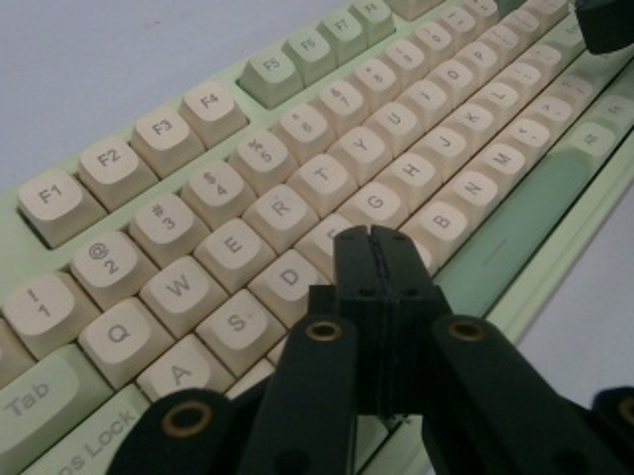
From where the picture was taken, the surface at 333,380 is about 6.1 cm away.
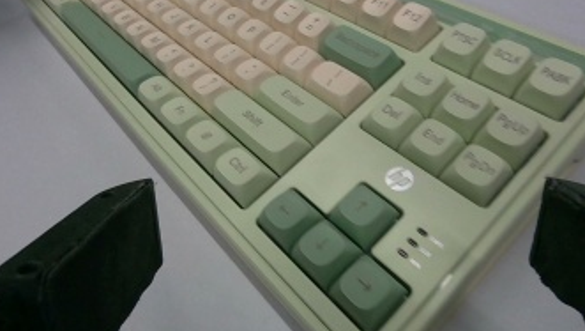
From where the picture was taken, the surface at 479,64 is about 15.0 cm away.
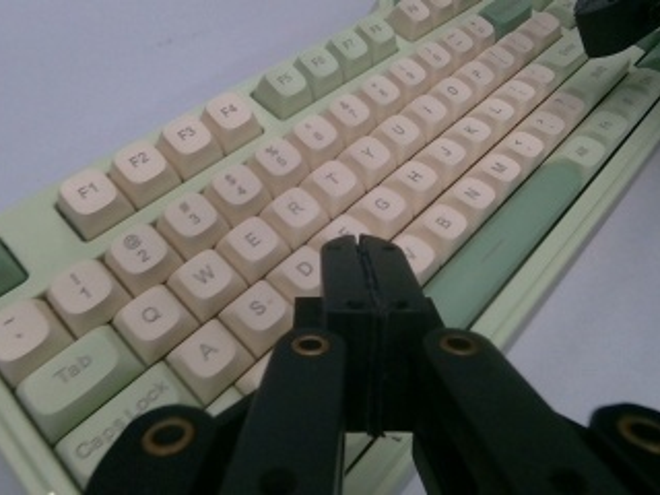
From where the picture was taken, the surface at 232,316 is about 12.8 cm away.
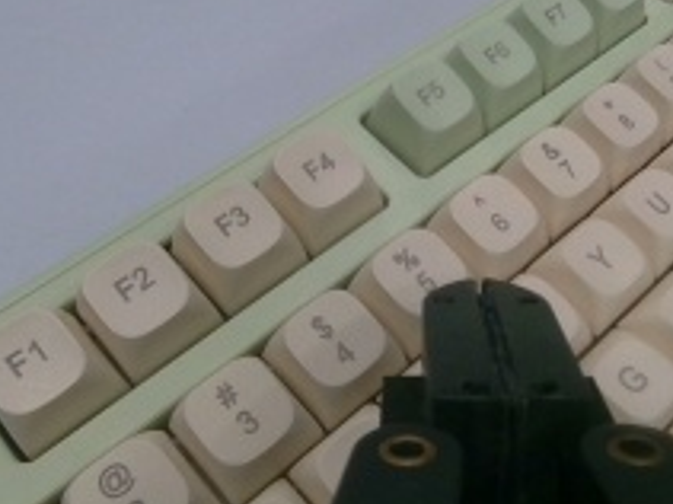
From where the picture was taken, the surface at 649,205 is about 12.9 cm away.
